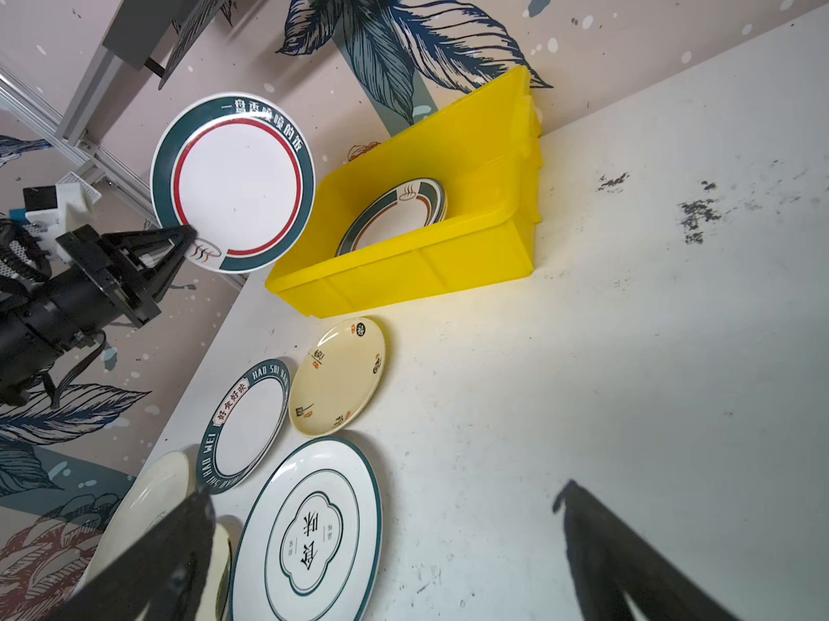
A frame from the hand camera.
Should a centred tool travel towards or away from the left side of the frame to grab the teal-rimmed lettered plate seen at (231, 173)? Towards.
If you stood in front of the camera looking at it, would the teal-rimmed lettered plate seen at (231, 173) be on your right? Yes.
